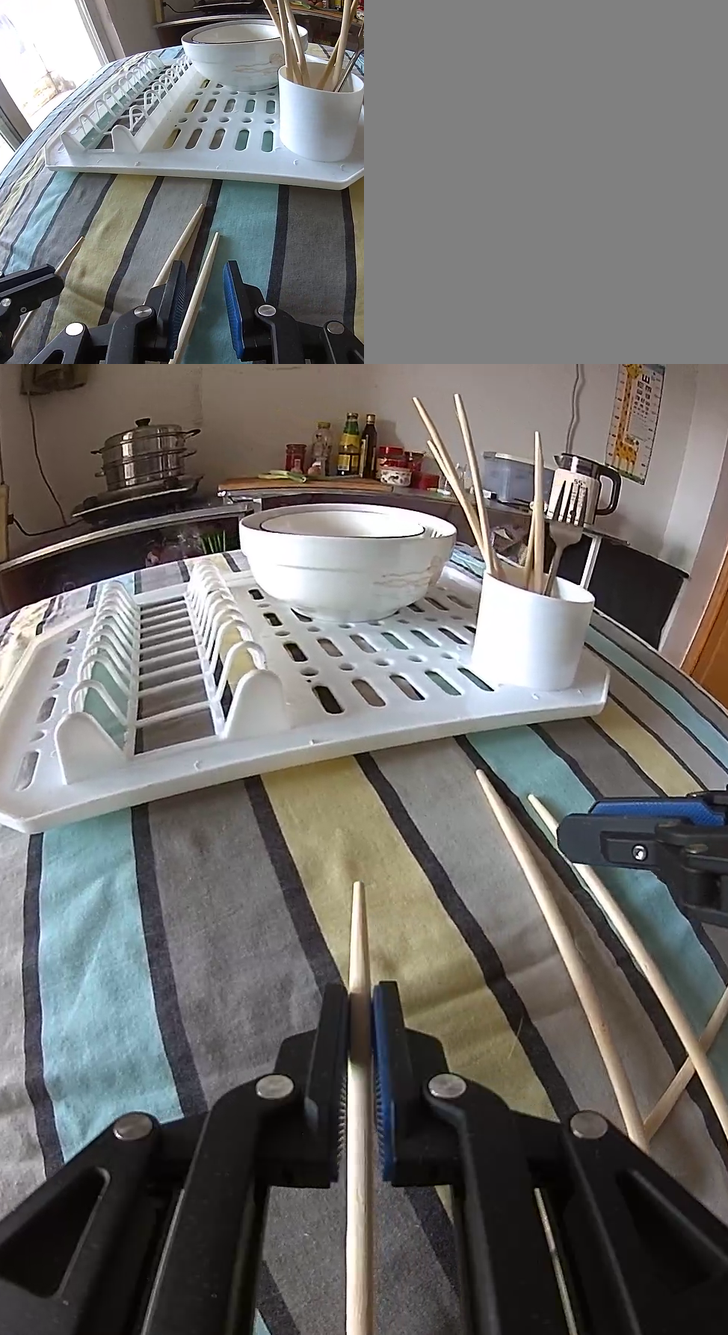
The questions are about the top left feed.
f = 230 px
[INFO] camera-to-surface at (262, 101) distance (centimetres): 23.3
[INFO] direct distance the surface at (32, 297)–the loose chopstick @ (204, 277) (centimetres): 11.9
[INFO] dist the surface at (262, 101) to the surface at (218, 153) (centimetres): 10.3
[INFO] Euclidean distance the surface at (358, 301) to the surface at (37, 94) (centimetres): 400.3
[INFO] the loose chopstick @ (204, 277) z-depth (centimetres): 12.6
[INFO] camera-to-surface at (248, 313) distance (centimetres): 7.0
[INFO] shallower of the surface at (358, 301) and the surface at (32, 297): surface at (358, 301)
